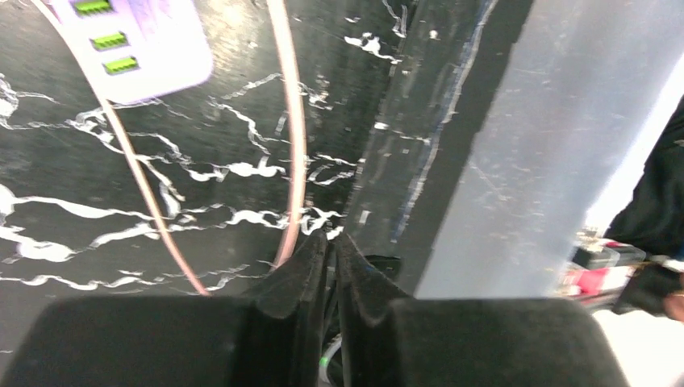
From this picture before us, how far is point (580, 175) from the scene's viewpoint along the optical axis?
0.474 metres

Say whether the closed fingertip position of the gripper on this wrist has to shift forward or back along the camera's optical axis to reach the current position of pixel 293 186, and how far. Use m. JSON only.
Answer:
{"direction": "forward", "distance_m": 0.094}

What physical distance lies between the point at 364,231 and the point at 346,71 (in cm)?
13.4

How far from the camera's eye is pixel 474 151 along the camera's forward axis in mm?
332

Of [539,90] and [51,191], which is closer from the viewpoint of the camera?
[51,191]

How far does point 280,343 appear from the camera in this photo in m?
0.047

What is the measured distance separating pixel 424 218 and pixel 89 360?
32.0 centimetres

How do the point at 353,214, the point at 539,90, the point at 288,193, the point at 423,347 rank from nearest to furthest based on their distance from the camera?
1. the point at 423,347
2. the point at 288,193
3. the point at 353,214
4. the point at 539,90

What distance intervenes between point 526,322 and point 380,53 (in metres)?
0.233

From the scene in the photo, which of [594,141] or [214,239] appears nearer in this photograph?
[214,239]

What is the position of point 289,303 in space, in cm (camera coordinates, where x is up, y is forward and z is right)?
(-2.3, 7.4, -1.0)

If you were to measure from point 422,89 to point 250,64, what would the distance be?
137mm

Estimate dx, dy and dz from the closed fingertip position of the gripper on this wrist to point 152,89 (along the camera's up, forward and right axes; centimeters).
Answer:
(6.4, 0.1, -7.8)

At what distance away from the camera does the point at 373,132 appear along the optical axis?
0.865 ft

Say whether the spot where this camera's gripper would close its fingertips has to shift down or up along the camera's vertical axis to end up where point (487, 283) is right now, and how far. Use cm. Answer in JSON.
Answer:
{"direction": "down", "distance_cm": 9.7}

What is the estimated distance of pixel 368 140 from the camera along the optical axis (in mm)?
261

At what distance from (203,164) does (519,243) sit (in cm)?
41.7

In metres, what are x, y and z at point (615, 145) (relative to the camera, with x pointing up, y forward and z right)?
(0.074, 0.495, 0.402)

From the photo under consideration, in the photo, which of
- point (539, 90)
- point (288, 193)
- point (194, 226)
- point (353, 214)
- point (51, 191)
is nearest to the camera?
point (51, 191)

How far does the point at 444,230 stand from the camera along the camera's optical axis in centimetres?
35.8

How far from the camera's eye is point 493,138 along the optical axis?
33.8 cm

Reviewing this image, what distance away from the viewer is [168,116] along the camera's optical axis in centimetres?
18.6

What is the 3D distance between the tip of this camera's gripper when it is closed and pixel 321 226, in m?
0.122

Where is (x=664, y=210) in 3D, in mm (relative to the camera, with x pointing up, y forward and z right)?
(-27, 706, 674)

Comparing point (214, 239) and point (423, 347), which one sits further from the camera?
point (214, 239)

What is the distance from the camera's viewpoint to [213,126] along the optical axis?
0.656 ft

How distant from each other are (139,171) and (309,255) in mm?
130
